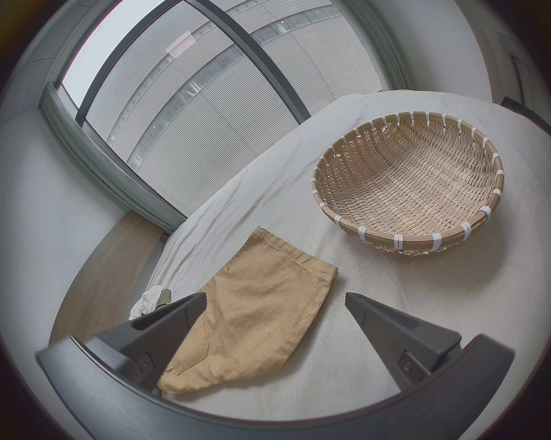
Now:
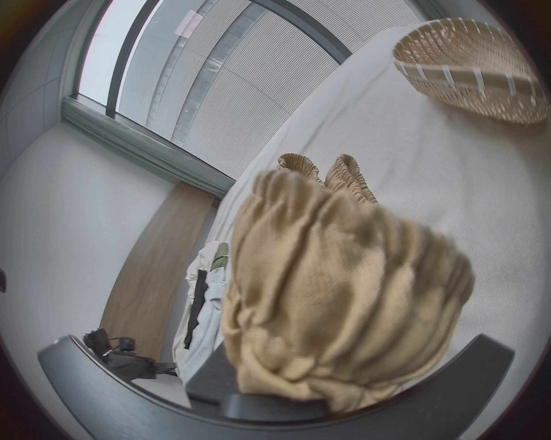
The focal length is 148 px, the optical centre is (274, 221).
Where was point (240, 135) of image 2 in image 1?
[196, 176]
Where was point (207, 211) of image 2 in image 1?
[154, 246]
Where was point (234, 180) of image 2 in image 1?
[185, 218]
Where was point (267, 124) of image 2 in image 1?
[223, 170]
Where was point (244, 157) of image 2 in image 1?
[198, 197]
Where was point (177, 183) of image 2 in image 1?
[127, 211]
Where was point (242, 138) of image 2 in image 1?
[198, 179]
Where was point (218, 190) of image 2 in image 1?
[167, 225]
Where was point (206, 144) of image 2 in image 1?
[162, 177]
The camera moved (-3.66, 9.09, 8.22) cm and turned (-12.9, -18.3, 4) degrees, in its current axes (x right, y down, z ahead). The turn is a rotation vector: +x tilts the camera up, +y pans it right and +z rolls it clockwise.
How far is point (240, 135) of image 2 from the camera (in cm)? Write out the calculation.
In image 1: (196, 176)
Lens distortion: too large to triangulate
Depth by eye ≈ 111.6 cm
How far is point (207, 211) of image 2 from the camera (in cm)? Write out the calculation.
In image 1: (154, 246)
Lens distortion: too large to triangulate
Depth by eye ≈ 127.7 cm
